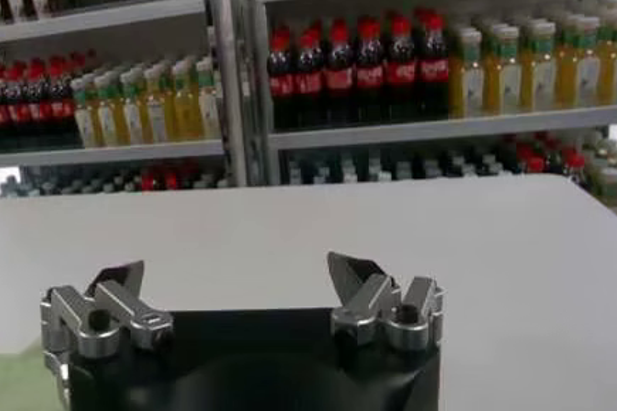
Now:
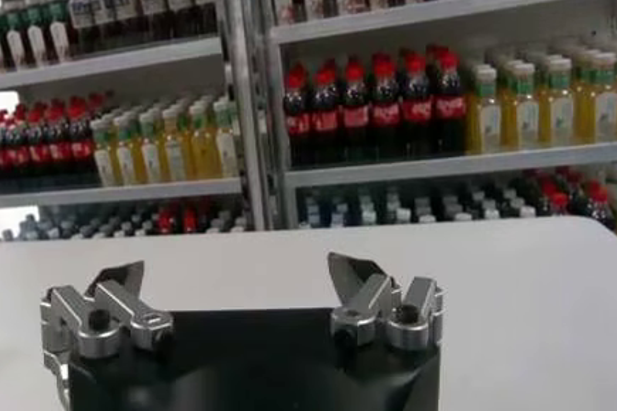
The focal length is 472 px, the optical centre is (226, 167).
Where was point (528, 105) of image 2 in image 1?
[511, 69]
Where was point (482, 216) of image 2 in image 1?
[461, 180]
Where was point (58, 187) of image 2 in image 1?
[39, 148]
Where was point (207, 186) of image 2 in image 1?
[189, 148]
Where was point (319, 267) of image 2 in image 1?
[296, 221]
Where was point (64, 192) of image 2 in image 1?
[45, 152]
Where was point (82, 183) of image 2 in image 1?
[63, 144]
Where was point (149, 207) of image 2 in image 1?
[131, 169]
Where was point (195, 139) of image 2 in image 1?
[177, 100]
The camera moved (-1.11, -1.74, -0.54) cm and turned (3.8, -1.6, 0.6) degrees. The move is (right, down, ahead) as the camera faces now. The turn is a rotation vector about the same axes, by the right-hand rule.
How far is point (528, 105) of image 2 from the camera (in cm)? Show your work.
In image 1: (511, 69)
Lens distortion: small
Without the rotation = (511, 69) rotated by (-3.8, 1.6, -0.6) degrees = (525, 97)
Shift in y = 97 − 105 = -8 px, too small to triangulate
Depth ≈ 102.1 cm
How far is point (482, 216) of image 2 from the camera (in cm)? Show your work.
In image 1: (461, 180)
Lens distortion: small
Without the rotation = (461, 180) rotated by (-3.8, 1.6, -0.6) degrees = (479, 209)
Shift in y = 209 − 216 = -7 px, too small to triangulate
Depth ≈ 112.2 cm
